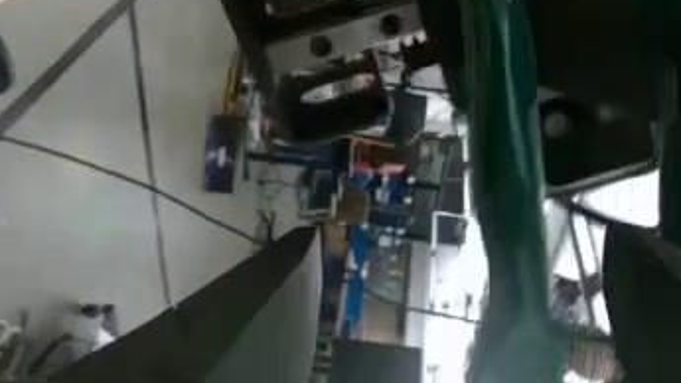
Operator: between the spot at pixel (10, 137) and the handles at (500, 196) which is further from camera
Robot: the spot at pixel (10, 137)
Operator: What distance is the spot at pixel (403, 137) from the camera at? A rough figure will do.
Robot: 4.8 metres
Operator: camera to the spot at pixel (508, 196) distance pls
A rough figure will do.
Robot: 0.1 metres
